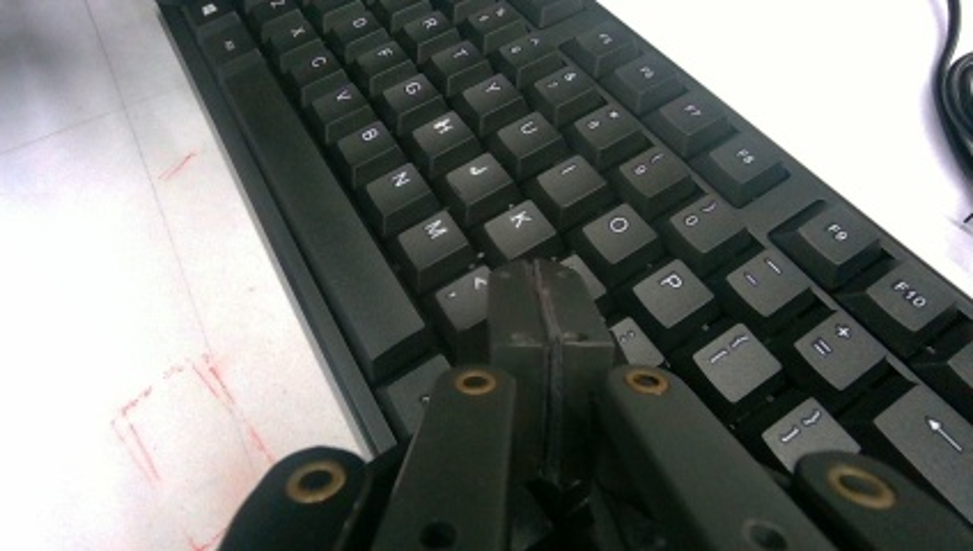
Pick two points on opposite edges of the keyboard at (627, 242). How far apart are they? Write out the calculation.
Physical span ≈ 17.2 cm
Endpoints: (247, 199), (943, 279)
Apparent span = √((943 - 247)² + (279 - 199)²) = 701 px
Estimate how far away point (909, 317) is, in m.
0.104
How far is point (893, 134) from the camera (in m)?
0.159
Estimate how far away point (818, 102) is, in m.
0.167
